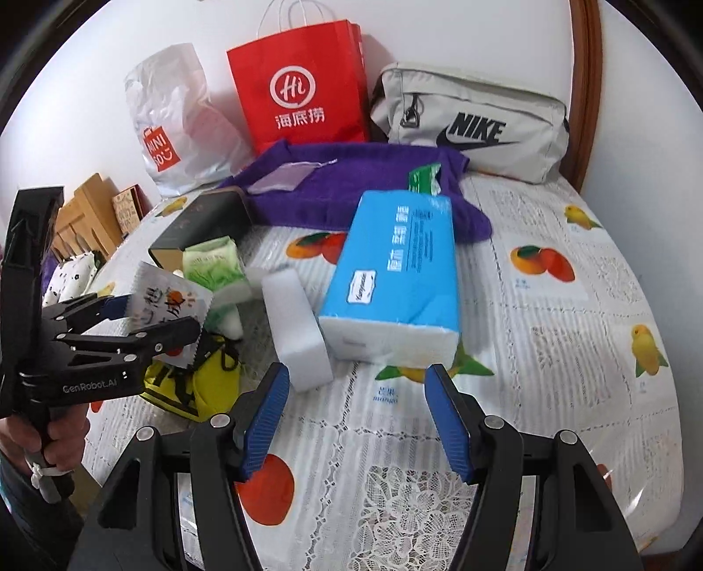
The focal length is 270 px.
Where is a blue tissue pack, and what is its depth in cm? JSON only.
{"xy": [391, 302], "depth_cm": 16.4}
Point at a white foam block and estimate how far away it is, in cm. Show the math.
Location: (298, 341)
Edge pixels: (272, 337), (317, 322)
Size in the image = √((317 - 272)² + (337 - 322)²) = 47 px
True size ≈ 3.0 cm
Distance from the camera = focal length × true size / size in the image = 270 × 3.0 / 47 = 17.2 cm
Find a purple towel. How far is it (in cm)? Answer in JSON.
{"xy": [325, 201], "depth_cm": 28.9}
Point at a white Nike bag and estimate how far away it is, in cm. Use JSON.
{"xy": [511, 131], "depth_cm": 32.3}
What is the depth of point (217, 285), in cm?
18.8
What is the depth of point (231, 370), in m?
0.187
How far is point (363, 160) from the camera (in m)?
0.426
